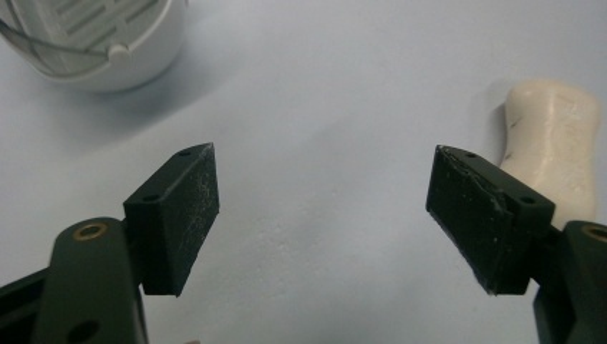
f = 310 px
- Does the cream soap bar at 554,146 sit beyond the 8 cm mark from the camera? If something is missing from the image, reply "missing".
- yes
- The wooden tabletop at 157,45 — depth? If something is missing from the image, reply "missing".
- missing
